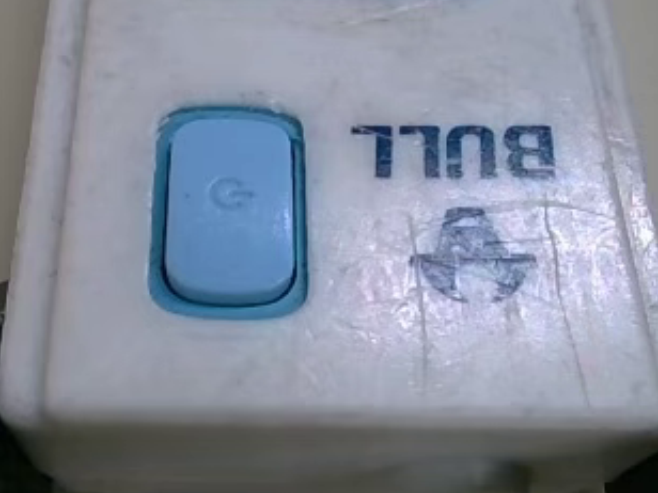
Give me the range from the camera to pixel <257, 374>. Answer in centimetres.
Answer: Approx. 7 cm.
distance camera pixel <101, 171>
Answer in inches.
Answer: Approx. 3 in.
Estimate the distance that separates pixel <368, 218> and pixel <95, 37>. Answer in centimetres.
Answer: Approx. 3 cm.
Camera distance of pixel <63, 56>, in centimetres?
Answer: Approx. 8 cm.
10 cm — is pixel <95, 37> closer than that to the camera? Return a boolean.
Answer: True
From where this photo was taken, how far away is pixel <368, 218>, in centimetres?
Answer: Approx. 7 cm.
